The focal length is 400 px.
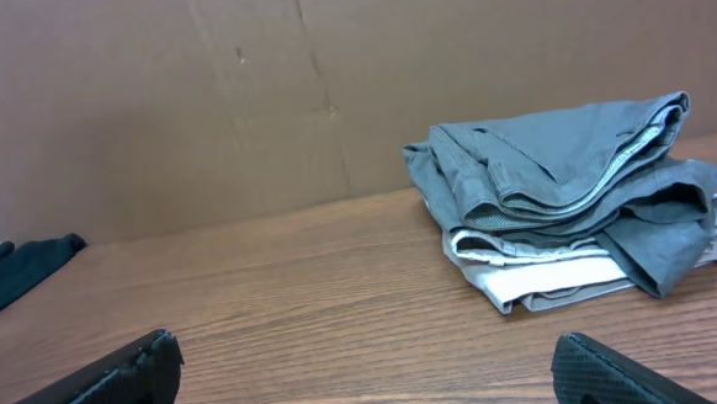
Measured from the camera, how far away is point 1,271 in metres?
0.68

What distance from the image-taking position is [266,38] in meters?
0.56

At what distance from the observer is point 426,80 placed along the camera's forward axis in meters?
0.57

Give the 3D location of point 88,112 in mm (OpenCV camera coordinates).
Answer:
(-420, -139, 625)

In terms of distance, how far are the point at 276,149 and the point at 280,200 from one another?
0.09m

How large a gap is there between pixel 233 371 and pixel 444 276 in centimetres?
22.5

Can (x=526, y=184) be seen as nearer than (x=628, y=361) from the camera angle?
No

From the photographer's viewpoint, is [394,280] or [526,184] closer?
[526,184]

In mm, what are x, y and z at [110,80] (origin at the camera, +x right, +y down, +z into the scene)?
(-370, -181, 600)

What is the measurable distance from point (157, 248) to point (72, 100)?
0.26m

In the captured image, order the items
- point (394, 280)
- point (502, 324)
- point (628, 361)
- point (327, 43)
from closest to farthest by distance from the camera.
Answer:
point (628, 361)
point (502, 324)
point (394, 280)
point (327, 43)

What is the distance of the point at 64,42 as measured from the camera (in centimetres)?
57.8

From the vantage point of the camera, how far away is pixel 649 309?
0.31 metres

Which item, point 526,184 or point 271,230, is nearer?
point 526,184

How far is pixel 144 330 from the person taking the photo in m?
0.46

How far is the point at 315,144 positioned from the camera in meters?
0.62

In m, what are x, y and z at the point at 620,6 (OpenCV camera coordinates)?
(0.342, -0.255, 0.513)

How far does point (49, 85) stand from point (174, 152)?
0.20 m

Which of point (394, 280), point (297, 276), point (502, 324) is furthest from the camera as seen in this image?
point (297, 276)

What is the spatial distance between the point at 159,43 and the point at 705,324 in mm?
686

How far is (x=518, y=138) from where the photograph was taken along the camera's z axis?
0.46 meters

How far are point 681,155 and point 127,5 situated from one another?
77.7 cm

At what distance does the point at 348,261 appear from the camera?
0.49 metres
